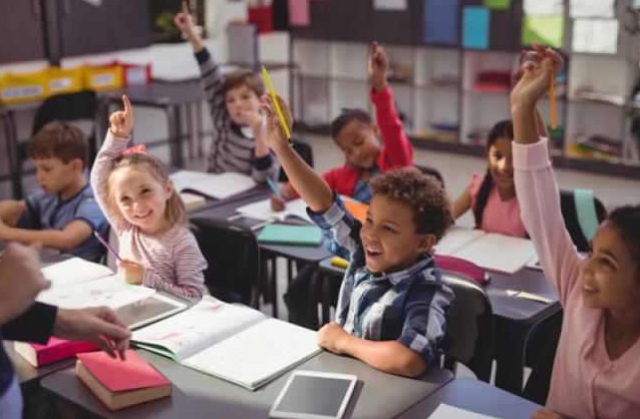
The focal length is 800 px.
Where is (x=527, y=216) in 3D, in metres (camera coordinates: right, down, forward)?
(0.45, 0.02, 1.73)

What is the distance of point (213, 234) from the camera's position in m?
2.79

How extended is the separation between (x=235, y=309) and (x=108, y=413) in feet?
1.80

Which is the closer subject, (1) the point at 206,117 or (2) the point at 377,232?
(2) the point at 377,232

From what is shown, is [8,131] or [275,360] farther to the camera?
[8,131]

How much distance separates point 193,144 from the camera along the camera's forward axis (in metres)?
7.16

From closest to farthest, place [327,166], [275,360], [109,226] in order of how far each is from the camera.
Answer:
[275,360]
[109,226]
[327,166]

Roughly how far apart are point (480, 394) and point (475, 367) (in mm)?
390

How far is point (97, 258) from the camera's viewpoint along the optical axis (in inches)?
119

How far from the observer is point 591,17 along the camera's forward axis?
19.8 feet

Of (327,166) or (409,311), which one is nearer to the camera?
(409,311)

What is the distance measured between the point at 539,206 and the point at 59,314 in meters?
1.01

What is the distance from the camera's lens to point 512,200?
2.96 meters

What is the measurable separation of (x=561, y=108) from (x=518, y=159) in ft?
17.2

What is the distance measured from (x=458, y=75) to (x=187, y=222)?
16.5ft

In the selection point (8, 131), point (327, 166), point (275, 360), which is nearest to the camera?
point (275, 360)

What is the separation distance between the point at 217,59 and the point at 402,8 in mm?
1715

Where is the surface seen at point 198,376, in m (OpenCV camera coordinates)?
(-0.27, 0.37, 1.76)

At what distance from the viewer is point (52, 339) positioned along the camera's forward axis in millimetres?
1871

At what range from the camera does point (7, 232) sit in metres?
2.80

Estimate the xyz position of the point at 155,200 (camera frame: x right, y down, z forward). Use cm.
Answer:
(-51, -3, 245)

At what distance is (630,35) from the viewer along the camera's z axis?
5959 mm

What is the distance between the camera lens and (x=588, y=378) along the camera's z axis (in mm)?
1617
